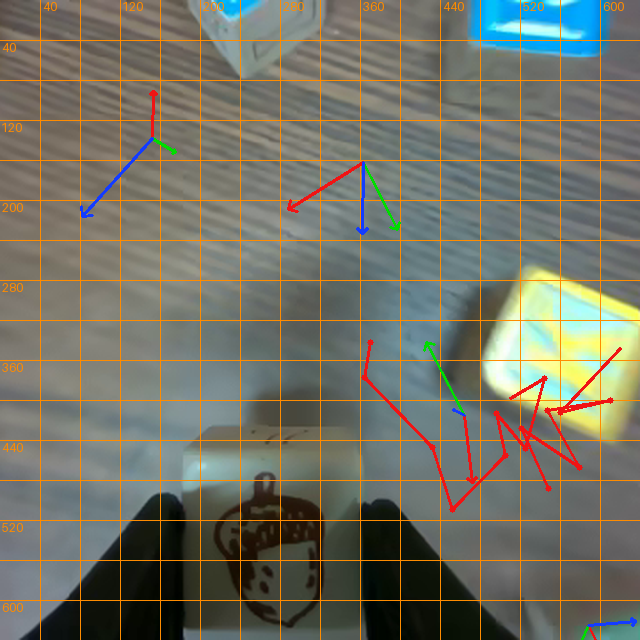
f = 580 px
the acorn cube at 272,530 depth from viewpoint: 9.2 cm.
